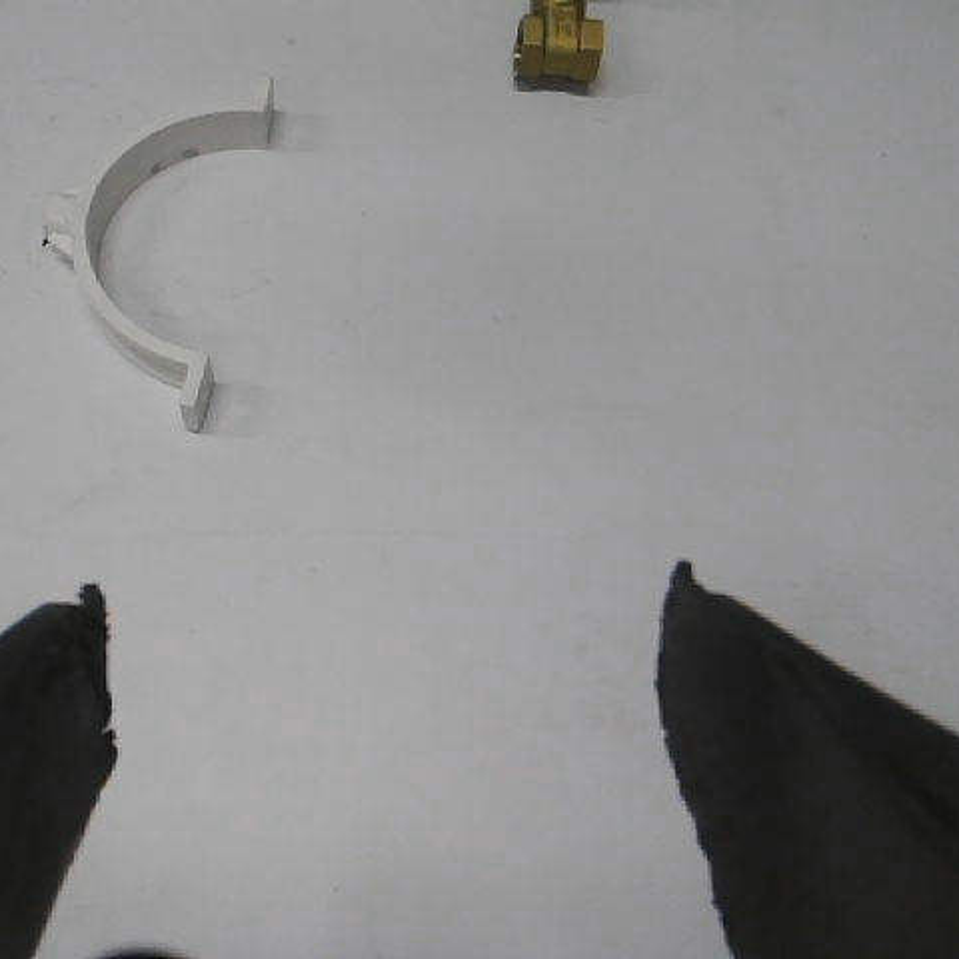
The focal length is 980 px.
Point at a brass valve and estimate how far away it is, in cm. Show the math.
Location: (558, 44)
Endpoints: (518, 39), (604, 42)
Size in pixels = √((604 - 518)² + (42 - 39)²) = 86 px
Physical size ≈ 3.5 cm
Depth = focal length × physical size / size in pixels = 980 × 3.5 / 86 = 39.9 cm
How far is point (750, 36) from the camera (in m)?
0.446
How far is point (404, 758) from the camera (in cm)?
30.1
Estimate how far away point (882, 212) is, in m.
0.403
